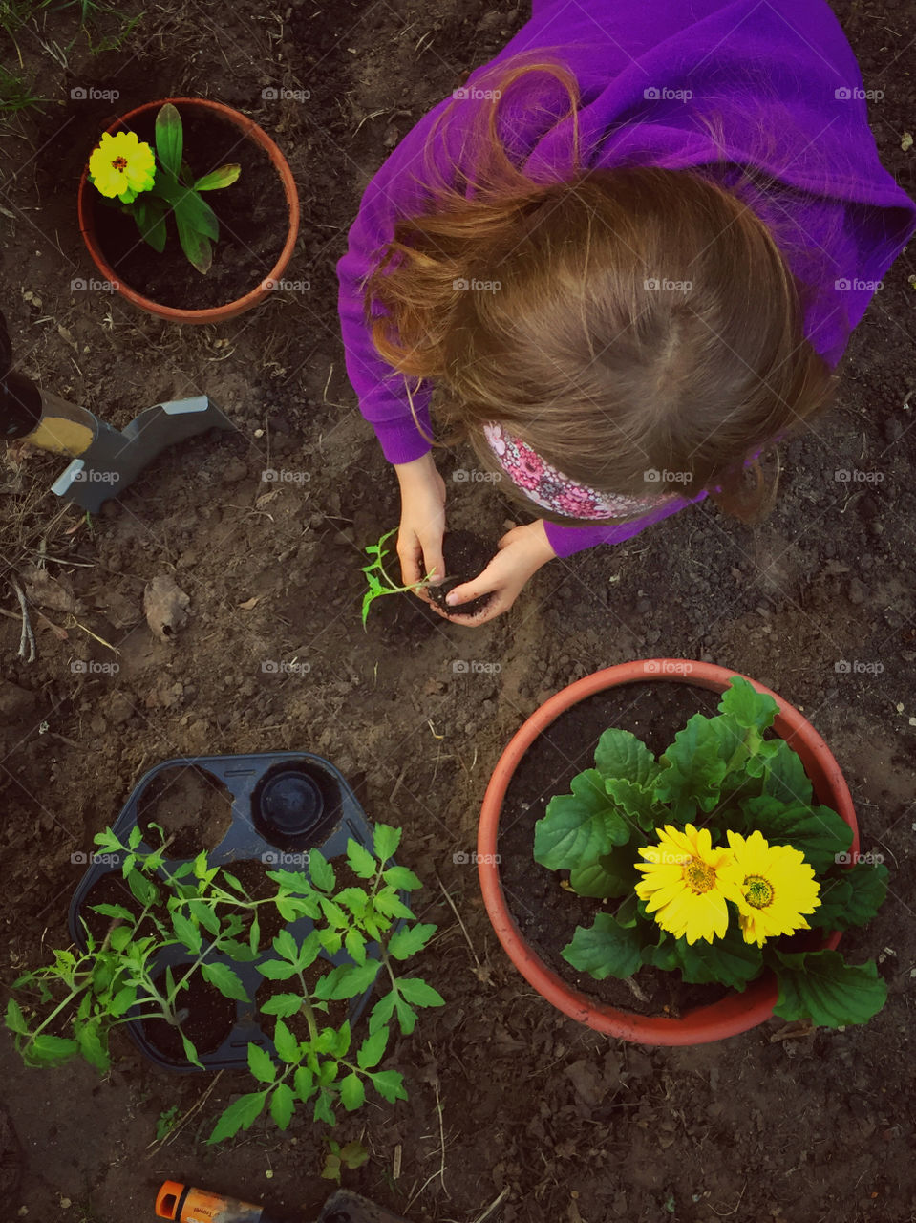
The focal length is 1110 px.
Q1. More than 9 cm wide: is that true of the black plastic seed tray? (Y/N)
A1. Y

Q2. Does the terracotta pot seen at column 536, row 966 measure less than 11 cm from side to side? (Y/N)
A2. N

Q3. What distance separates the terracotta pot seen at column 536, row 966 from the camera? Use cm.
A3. I'd say 71.9 cm.

